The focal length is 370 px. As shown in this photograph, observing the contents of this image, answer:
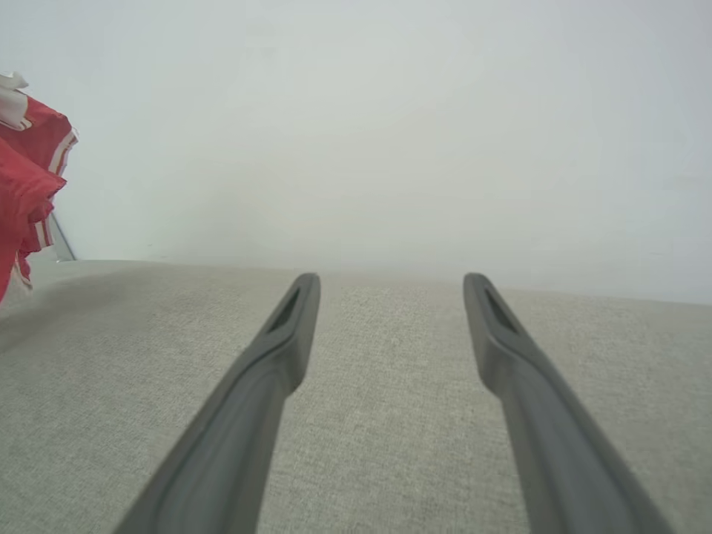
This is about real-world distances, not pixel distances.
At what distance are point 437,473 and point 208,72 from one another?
63.2 cm

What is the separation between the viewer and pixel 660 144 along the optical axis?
395 mm

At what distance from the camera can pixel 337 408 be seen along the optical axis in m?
0.231

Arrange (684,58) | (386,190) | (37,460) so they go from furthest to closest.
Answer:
(386,190) → (684,58) → (37,460)

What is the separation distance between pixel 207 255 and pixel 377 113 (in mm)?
450

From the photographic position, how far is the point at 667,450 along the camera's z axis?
0.577ft

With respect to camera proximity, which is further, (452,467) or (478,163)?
(478,163)

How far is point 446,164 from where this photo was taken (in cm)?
50.0

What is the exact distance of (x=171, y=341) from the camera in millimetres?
320

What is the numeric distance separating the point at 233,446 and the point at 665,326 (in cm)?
34.5

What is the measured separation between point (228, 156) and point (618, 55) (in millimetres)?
577

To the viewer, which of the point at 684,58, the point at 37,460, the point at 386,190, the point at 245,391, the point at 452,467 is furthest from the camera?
the point at 386,190

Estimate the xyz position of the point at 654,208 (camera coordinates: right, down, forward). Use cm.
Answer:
(38.1, -7.6, 42.4)

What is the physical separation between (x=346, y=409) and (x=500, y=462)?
94mm

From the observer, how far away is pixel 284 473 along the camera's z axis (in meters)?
0.196

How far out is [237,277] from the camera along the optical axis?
45.2 cm

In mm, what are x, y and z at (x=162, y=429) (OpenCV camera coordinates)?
(-121, 102, 234)

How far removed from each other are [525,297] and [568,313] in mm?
47

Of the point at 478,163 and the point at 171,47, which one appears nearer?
the point at 478,163

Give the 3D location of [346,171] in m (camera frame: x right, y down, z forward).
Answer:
(-0.014, -0.147, 0.560)

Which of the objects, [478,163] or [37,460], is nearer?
[37,460]

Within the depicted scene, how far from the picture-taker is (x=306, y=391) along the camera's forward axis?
0.813 feet

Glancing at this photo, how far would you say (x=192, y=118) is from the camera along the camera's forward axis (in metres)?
0.626
